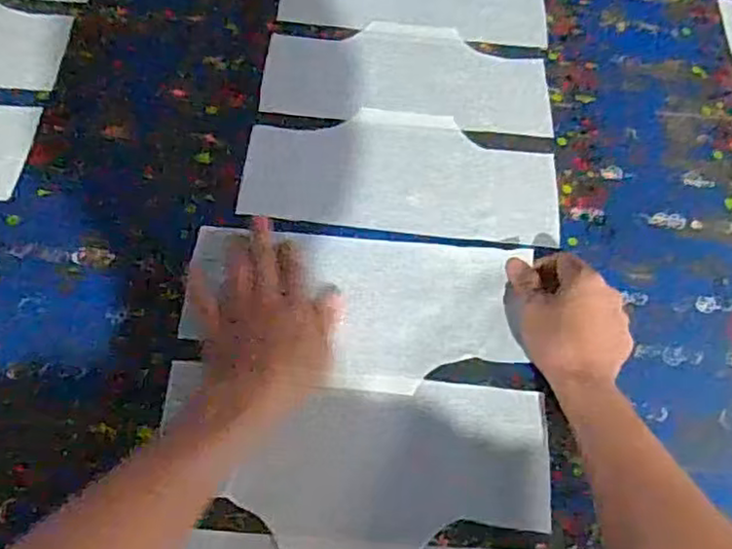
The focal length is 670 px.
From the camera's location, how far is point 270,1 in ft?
2.318

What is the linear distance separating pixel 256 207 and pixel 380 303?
0.453ft

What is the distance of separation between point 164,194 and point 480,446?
1.126 feet

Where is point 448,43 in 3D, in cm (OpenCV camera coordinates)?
(8.7, -24.4, 70.6)

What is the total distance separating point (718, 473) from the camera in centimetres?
51.4

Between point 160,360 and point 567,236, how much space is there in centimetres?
36.4

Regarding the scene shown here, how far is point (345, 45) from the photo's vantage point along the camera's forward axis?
69.4cm

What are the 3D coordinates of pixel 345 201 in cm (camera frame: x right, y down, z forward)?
(-1.9, -6.5, 60.0)

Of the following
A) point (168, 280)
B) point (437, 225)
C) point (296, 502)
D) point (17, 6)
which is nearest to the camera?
point (296, 502)

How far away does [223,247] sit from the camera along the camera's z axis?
1.831 ft

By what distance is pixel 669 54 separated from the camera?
712mm

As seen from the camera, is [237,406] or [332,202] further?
[332,202]

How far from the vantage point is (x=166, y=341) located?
0.520 meters

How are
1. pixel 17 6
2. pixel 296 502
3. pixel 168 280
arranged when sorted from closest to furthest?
1. pixel 296 502
2. pixel 168 280
3. pixel 17 6

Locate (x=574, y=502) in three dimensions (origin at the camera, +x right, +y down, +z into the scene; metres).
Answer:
(0.153, 0.167, 0.491)

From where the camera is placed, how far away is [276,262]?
21.50 inches

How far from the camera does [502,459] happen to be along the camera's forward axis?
1.645ft

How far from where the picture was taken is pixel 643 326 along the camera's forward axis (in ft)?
1.866

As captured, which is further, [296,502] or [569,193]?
[569,193]

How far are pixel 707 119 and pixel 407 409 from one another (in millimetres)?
435

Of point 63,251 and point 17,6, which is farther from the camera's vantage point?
point 17,6

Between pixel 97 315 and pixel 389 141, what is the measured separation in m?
0.303

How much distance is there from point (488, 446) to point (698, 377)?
0.190 meters
